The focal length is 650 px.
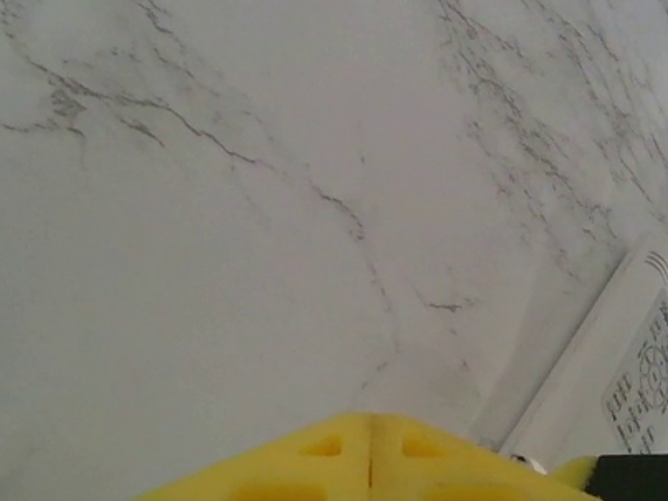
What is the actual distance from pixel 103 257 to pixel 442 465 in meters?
0.07

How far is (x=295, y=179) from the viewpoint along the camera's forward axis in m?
0.15

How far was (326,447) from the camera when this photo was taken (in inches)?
3.18

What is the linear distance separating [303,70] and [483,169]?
0.222 ft

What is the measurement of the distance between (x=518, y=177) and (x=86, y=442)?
14.7 centimetres

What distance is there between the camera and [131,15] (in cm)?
12.5

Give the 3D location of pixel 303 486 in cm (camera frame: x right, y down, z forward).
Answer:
(-0.3, 2.6, 7.0)

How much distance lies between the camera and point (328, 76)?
0.16 m

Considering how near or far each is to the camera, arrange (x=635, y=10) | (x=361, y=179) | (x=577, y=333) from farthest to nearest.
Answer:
(x=635, y=10), (x=577, y=333), (x=361, y=179)

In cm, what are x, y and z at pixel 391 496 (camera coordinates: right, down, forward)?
(0.6, 2.6, 6.8)

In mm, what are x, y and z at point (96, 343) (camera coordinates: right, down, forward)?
(-41, 16, 115)

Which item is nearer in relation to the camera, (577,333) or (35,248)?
(35,248)

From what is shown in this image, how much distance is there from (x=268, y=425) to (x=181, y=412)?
0.066 feet

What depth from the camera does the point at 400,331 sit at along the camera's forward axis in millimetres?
162

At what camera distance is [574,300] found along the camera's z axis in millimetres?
217

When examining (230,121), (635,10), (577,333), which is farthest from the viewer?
(635,10)

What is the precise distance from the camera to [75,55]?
11.8cm

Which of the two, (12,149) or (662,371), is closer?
(12,149)

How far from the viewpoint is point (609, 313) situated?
218 millimetres

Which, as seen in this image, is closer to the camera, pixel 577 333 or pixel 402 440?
pixel 402 440

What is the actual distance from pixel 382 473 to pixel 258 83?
96 mm

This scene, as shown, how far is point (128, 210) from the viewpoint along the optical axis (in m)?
0.12

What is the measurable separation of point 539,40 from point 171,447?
179mm
